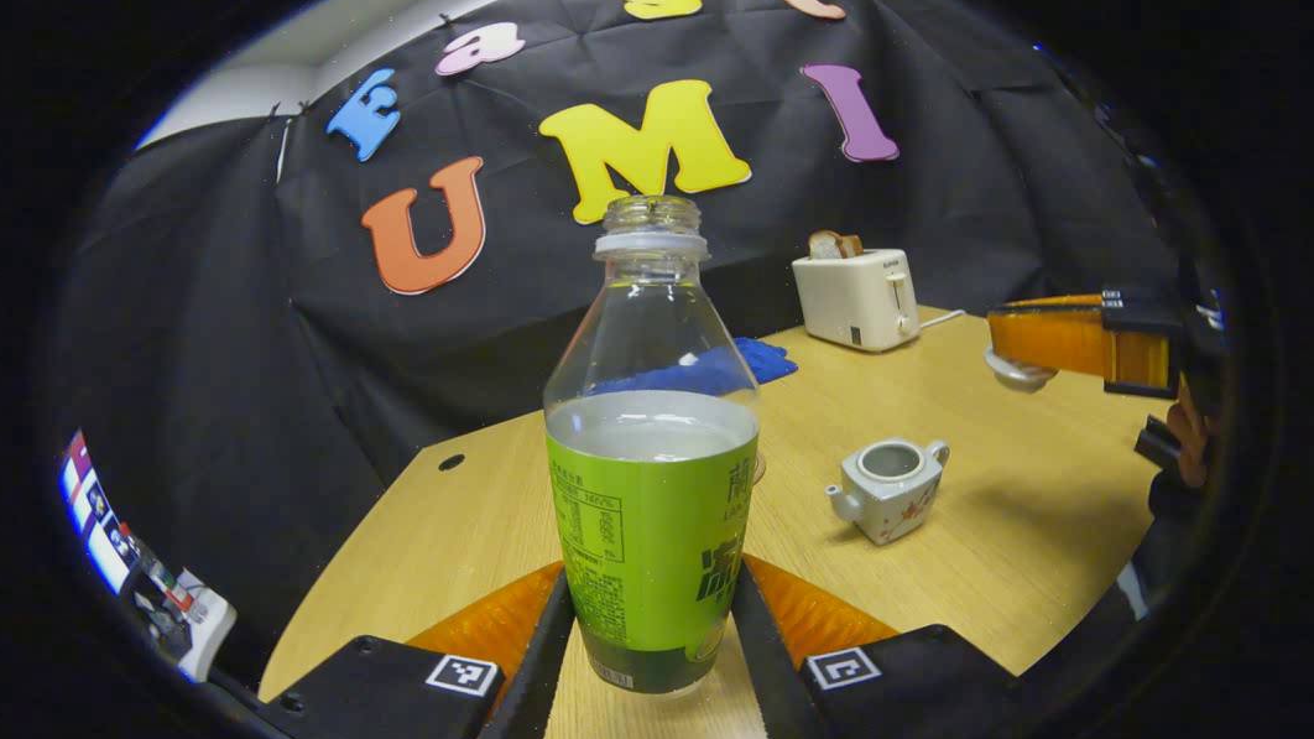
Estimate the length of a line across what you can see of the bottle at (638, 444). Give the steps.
Actual size ≈ 5.0 cm
Edge pixels: (547, 444), (756, 444)
Apparent size = 756 - 547 = 209 px
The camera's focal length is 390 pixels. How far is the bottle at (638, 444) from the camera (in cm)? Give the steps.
Depth = focal length × actual size / apparent size = 390 × 5.0 / 209 = 9.3 cm
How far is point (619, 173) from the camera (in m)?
0.597
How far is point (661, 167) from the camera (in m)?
0.594
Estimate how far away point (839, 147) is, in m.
0.555
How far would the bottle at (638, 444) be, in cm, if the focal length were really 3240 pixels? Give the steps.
Depth = focal length × actual size / apparent size = 3240 × 5.0 / 209 = 77.5 cm
